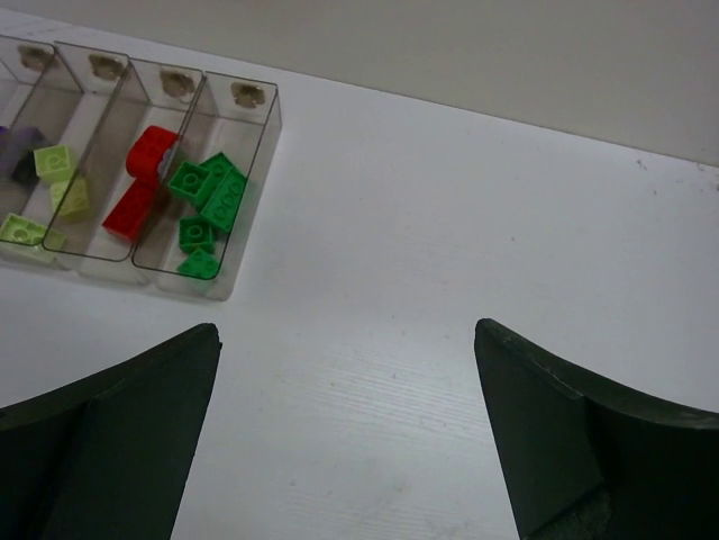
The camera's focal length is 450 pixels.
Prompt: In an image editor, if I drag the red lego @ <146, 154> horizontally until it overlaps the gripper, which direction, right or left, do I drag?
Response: right

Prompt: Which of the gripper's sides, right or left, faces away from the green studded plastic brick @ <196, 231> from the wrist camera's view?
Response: right

